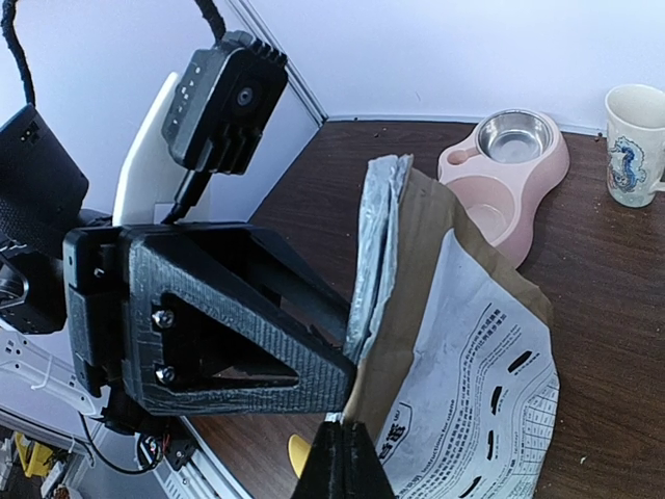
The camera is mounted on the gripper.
How far forward along the tool axis does the white printed mug sit relative to the gripper's fingertips?
266mm

Distance of the pink pet bowl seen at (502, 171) from the gripper fingertips?
433mm

Does pointing the jaws straight at the white printed mug require an upward or a downward shift in the gripper camera image?
up

Estimate the left/right move needed to align the gripper with the white printed mug.
right by 346mm

